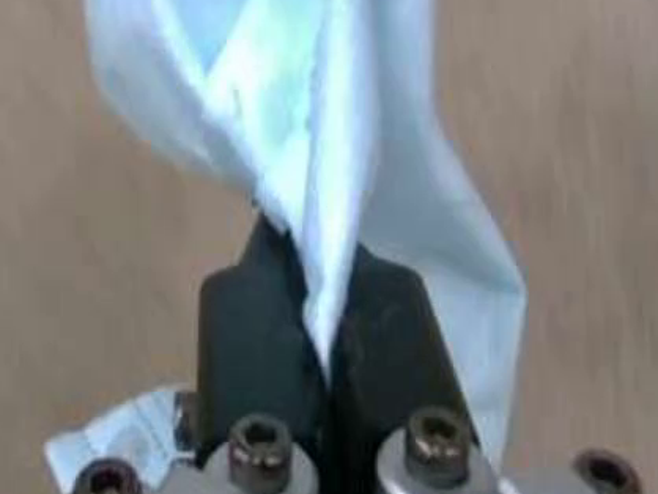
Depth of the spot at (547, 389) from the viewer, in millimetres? 284
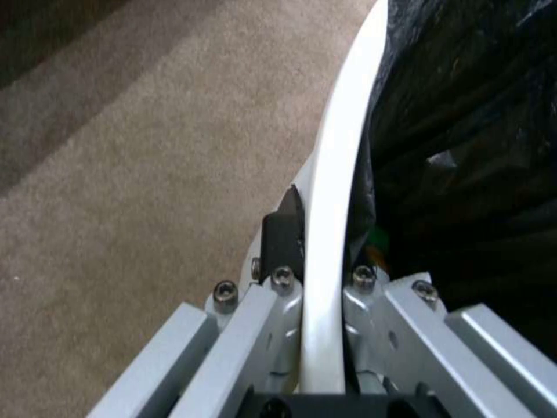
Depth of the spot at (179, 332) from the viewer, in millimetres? 74
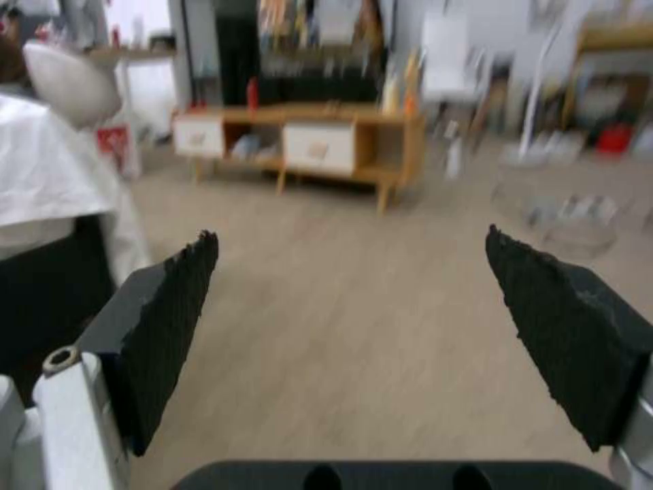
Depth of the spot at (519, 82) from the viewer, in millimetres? 3406
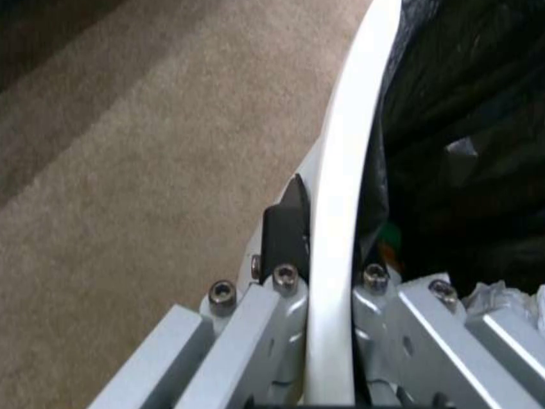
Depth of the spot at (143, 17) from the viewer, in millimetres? 576
